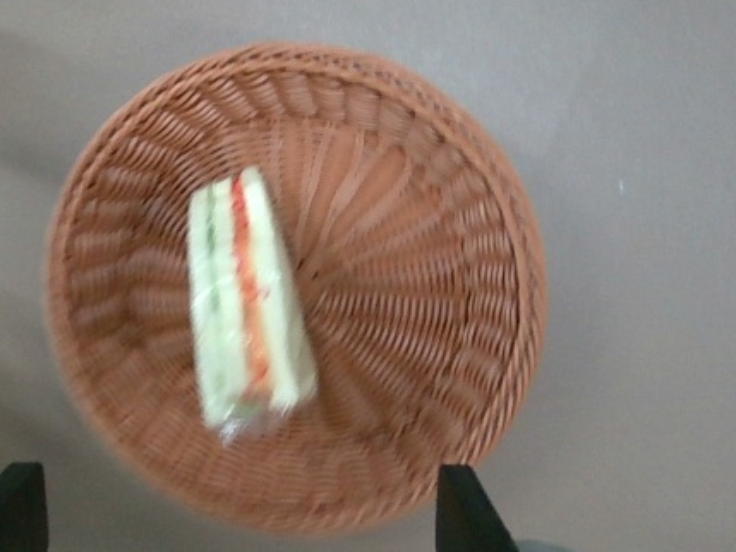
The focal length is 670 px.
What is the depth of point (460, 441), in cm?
39.3
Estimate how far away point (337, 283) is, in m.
0.416
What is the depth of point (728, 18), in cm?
37.9
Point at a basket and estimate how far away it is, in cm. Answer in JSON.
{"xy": [429, 270], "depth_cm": 41.2}
